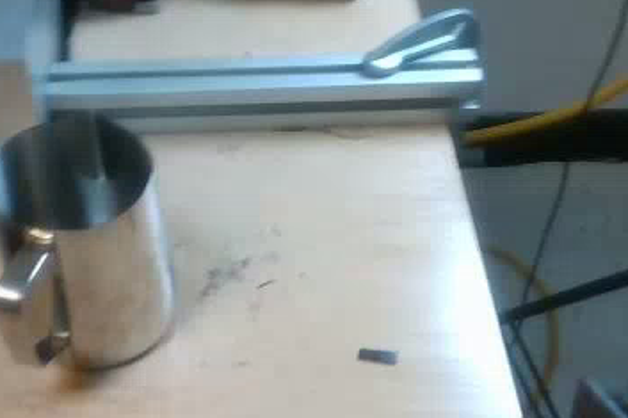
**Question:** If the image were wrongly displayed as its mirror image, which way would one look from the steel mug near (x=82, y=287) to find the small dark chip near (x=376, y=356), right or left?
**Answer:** left

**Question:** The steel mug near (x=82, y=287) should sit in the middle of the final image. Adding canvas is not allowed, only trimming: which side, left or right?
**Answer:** right

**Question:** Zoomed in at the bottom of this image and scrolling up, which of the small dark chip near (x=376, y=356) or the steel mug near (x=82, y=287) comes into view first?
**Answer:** the small dark chip

